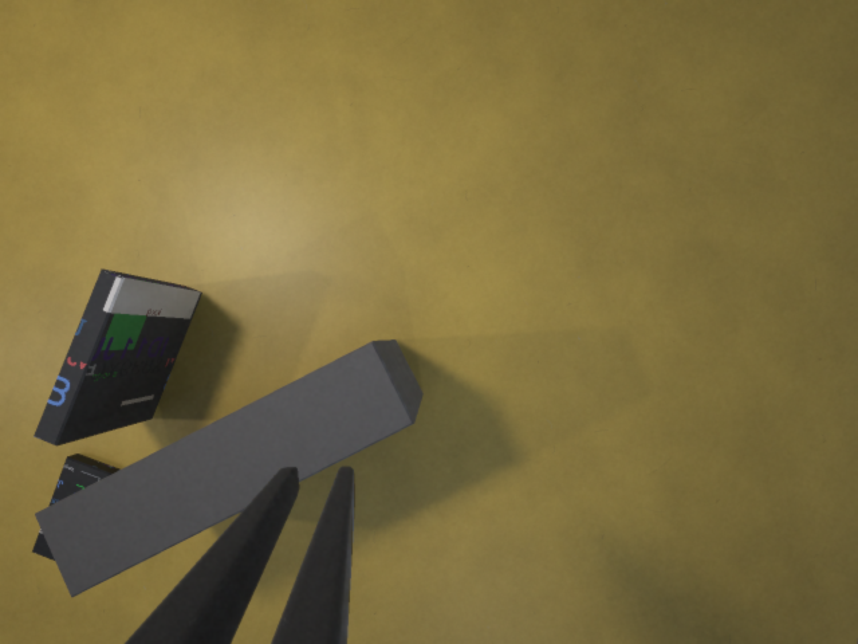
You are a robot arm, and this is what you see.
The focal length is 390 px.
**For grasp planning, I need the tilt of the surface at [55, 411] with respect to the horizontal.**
0°

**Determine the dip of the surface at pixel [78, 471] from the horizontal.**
1°

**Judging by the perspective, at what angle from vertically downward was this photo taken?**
3°

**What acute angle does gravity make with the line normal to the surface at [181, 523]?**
0°

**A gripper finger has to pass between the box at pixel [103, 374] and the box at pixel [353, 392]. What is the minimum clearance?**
2 centimetres

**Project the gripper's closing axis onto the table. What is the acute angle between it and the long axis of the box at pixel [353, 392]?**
27°

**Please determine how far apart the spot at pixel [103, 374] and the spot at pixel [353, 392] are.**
13 centimetres

